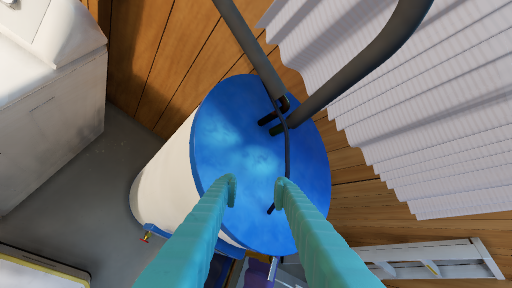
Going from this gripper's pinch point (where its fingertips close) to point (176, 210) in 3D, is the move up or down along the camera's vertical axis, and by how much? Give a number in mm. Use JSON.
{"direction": "down", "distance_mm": 130}

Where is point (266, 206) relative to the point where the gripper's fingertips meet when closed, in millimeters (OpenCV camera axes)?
(28, 88, 181)

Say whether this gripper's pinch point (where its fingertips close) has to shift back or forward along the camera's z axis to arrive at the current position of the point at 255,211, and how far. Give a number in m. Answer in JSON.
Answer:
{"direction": "forward", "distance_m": 0.155}

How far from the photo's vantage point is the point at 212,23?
69.0cm

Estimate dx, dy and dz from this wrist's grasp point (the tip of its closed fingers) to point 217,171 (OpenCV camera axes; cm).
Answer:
(-8.7, -1.2, 12.3)

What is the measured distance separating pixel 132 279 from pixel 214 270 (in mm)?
653

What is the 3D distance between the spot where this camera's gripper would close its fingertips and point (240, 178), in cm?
16.2

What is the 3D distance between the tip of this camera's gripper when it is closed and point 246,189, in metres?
0.164

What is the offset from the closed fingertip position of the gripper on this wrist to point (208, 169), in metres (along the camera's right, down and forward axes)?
(-0.104, -0.018, 0.111)

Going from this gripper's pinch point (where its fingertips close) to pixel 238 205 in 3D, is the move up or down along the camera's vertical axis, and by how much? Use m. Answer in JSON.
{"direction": "down", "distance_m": 0.068}

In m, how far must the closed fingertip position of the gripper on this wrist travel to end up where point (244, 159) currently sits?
0.188

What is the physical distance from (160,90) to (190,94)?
0.213 metres

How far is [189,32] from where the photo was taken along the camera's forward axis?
0.748 m

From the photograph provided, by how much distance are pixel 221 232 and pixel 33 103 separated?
685 mm

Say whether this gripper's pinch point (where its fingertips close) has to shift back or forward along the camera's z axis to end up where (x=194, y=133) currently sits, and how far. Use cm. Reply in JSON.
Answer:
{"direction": "forward", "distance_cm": 11.7}

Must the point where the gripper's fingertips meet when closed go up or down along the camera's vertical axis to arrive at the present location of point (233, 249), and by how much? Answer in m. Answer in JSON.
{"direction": "down", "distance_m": 0.208}

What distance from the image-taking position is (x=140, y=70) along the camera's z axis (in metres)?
1.016

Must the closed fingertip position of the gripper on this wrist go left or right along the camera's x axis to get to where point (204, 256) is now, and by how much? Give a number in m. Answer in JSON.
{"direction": "left", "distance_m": 0.026}

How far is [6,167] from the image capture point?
65.8cm

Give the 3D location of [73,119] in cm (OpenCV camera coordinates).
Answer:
(-81.7, -11.0, 81.9)
